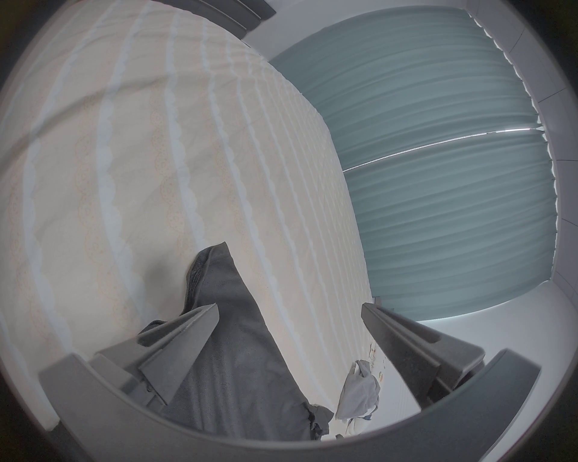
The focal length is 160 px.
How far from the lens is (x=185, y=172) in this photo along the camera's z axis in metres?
0.144

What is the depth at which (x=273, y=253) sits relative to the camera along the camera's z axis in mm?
243

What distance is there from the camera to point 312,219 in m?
0.392

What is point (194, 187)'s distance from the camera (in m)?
0.152

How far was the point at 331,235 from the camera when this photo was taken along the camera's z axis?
1.644 feet

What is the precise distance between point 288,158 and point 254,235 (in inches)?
9.05

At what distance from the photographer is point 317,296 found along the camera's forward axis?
0.337 meters

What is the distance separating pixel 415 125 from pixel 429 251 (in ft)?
3.600

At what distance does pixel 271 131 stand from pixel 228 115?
0.401ft

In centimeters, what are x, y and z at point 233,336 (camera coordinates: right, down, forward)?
(-6.2, 11.8, 14.9)

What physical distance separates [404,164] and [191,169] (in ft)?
4.866

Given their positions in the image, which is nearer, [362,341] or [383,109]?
[362,341]

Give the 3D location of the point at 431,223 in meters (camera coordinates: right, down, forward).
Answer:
(1.231, -0.066, 1.048)

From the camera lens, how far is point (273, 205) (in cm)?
26.7

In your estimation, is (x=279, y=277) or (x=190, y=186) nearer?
(x=190, y=186)

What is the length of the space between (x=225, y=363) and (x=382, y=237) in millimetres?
1496

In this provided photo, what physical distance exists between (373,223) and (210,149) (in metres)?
1.433

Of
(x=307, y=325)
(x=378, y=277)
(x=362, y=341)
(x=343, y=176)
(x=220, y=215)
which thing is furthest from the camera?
(x=378, y=277)

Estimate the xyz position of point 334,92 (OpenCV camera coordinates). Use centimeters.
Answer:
(43.8, -130.4, 113.9)

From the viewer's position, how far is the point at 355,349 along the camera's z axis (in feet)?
1.794

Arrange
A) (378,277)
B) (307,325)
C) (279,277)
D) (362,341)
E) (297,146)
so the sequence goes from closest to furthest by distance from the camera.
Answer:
(279,277) → (307,325) → (297,146) → (362,341) → (378,277)

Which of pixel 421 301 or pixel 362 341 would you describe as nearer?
pixel 362 341

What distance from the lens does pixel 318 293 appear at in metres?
0.345
